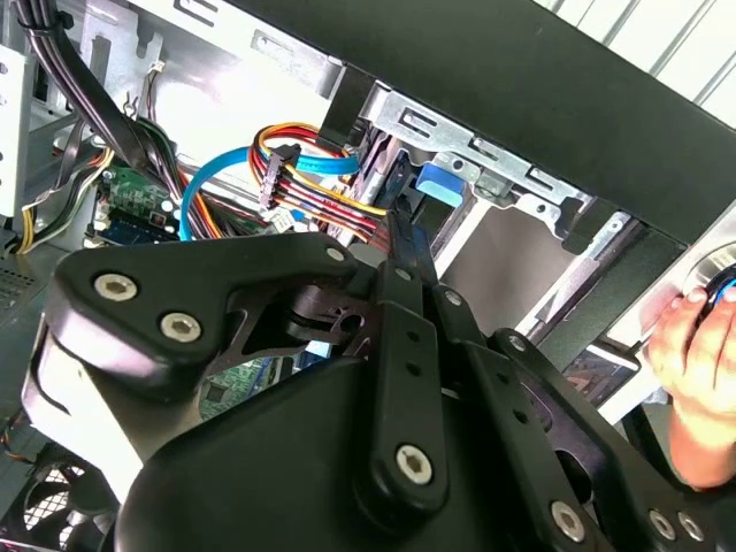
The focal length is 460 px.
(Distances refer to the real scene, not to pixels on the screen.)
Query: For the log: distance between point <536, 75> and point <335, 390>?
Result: 10.4 cm
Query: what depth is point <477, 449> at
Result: 8.3 cm
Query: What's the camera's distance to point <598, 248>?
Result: 16.2 cm
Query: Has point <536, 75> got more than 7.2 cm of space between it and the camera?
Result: yes
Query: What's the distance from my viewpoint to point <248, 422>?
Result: 6.7 cm
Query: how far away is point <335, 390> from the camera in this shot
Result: 8.1 cm
